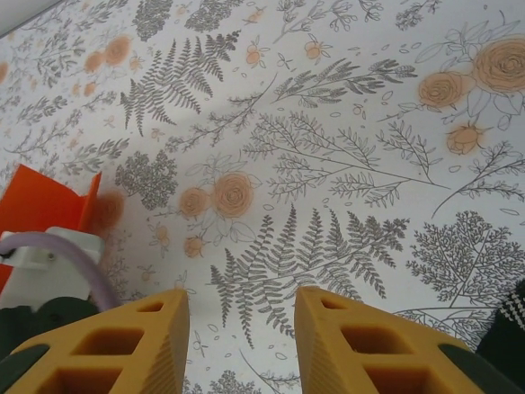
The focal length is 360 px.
Lateral offset, tool tip to the floral cloth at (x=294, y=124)?
[1] right: 0.04 metres
[2] left: 0.04 metres
=> [1] right: 0.04 metres
What forward distance along the approach axis separates the fingertips from the floral cloth?
[1] 0.10 metres
[2] 0.21 metres
[3] 0.05 metres
=> [2] 0.21 metres
